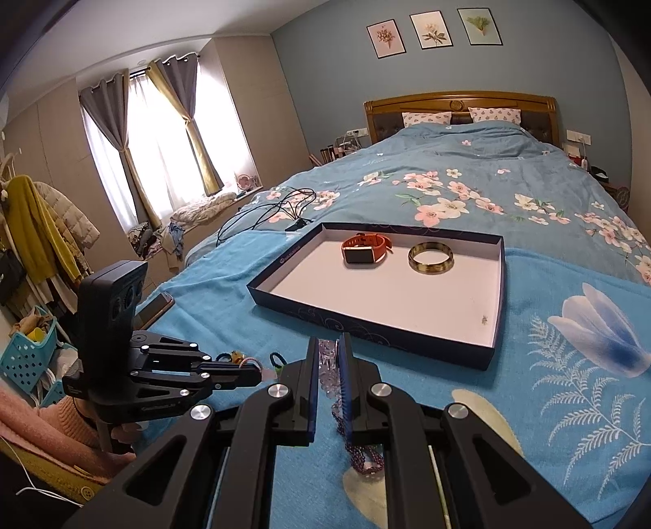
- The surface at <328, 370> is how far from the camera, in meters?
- Roughly 0.13 m.
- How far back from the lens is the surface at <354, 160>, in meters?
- Roughly 1.39 m.
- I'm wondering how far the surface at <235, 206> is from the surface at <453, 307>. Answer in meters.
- Roughly 2.40 m.
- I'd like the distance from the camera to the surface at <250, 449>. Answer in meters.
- Roughly 0.05 m.
